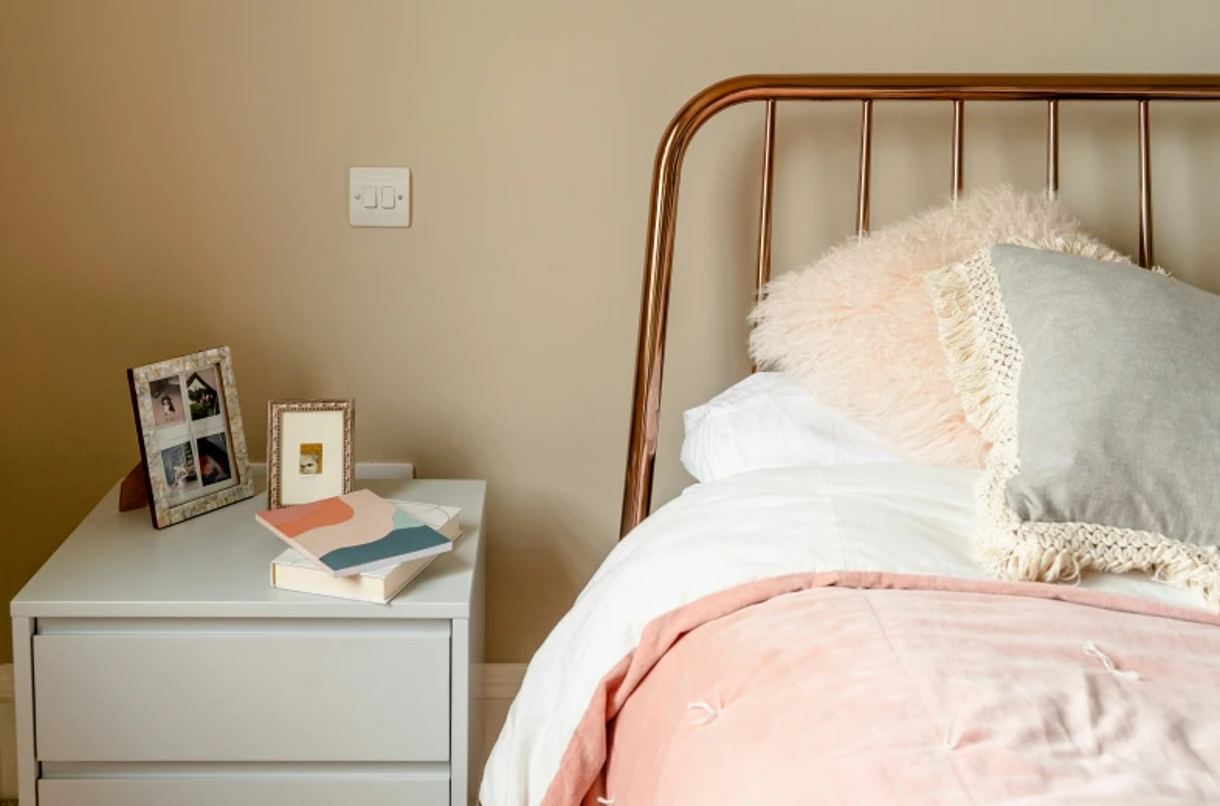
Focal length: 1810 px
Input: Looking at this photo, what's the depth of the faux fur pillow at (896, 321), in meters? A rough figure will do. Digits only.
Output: 2.0
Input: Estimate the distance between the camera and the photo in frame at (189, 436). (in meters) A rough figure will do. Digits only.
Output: 2.2
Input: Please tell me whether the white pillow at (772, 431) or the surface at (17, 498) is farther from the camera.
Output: surface at (17, 498)
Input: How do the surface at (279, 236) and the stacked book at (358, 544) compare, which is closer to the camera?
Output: stacked book at (358, 544)
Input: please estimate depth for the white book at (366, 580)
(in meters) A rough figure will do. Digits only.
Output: 2.0
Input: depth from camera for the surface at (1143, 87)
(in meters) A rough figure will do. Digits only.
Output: 2.2
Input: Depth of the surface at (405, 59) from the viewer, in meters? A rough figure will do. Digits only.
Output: 2.3
